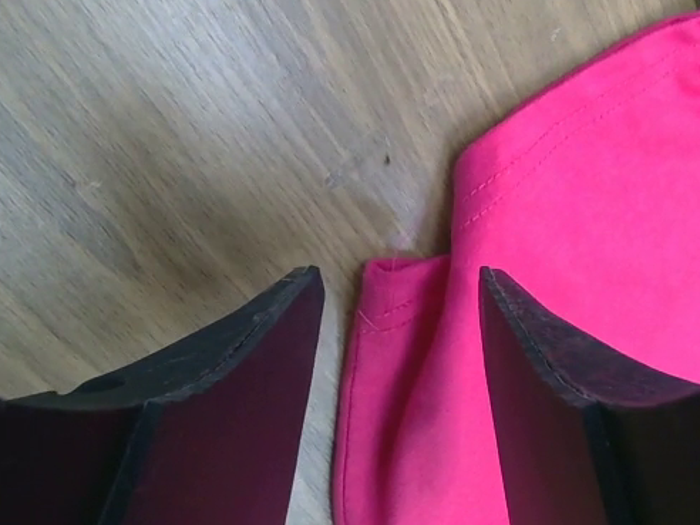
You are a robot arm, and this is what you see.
To reach the cloth @ (x=677, y=198), the hand has to go right.
Ignoring sideways offset, the cloth @ (x=677, y=198) is ahead of the fingertips along the approach axis by 6.6 centimeters.
